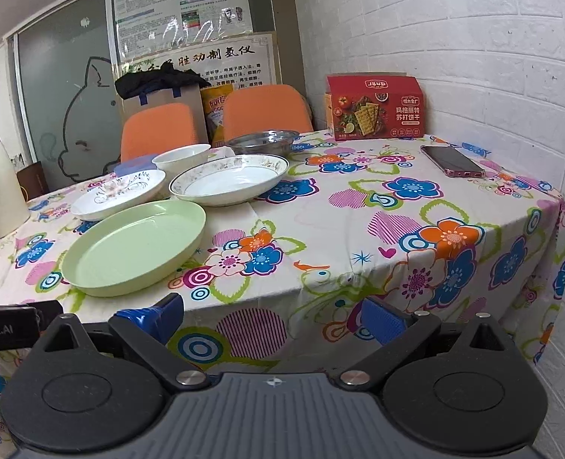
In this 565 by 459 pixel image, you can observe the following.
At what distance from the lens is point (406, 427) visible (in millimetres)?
38

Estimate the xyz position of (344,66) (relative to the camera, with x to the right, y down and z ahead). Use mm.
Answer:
(250, -646, 964)

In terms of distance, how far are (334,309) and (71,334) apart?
202mm

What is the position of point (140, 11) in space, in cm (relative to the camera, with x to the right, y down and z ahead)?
(-80.6, -125.3, 108.6)

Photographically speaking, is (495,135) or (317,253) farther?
(495,135)

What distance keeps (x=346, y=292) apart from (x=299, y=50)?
1603 mm

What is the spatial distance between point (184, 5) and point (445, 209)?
167.4 cm

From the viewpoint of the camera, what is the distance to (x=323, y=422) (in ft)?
0.140

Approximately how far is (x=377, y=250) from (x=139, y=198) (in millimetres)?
325

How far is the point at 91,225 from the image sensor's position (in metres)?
0.379

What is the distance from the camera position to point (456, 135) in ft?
1.706

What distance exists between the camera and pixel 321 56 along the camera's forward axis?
3.804ft

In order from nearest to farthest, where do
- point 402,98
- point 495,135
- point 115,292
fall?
point 115,292 → point 495,135 → point 402,98

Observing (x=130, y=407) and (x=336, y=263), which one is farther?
(x=336, y=263)

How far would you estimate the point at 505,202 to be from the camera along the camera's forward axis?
0.290 metres

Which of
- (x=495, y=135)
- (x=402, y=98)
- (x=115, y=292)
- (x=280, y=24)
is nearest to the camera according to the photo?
(x=115, y=292)

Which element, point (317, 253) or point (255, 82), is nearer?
point (317, 253)

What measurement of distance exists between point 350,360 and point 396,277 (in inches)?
4.05

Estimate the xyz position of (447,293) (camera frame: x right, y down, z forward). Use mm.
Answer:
(176, 68, 258)

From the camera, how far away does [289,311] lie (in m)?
0.223

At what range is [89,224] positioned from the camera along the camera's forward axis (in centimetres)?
38.3

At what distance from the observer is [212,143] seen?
1.409 meters

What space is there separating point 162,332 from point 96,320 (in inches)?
6.09
